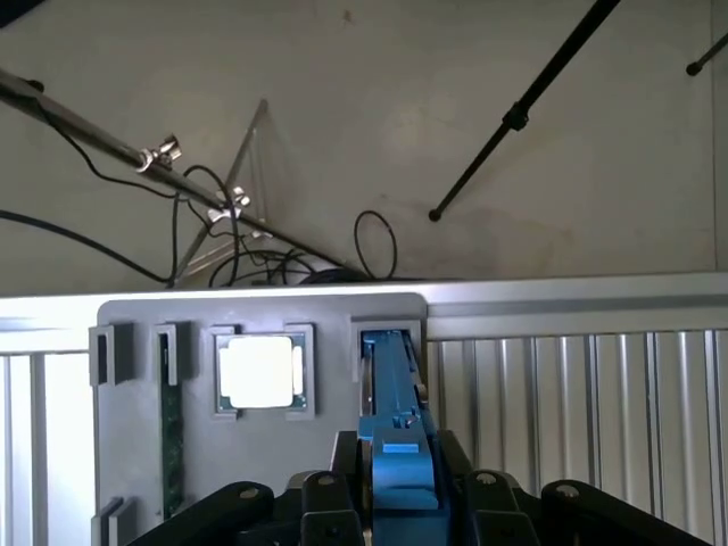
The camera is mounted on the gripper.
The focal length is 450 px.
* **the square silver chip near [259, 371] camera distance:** 269 millimeters
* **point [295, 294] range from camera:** 286 millimeters
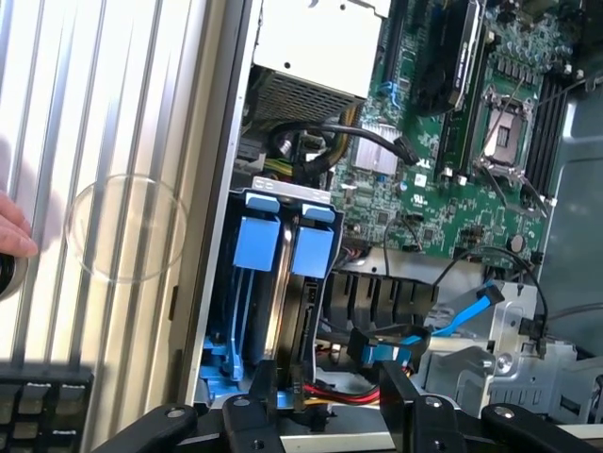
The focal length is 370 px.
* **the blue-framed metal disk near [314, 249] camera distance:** 203 millimeters
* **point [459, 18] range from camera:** 308 millimeters
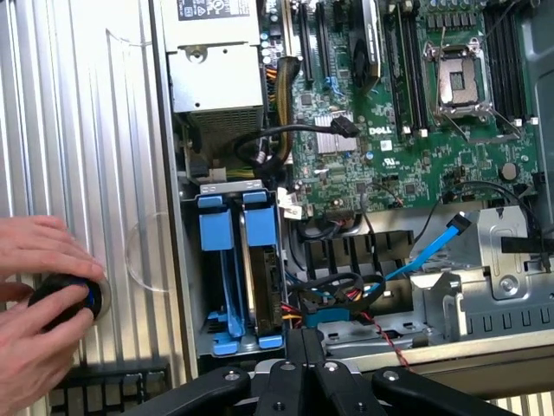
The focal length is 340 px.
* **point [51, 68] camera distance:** 399 millimeters
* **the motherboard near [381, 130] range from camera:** 397 millimeters
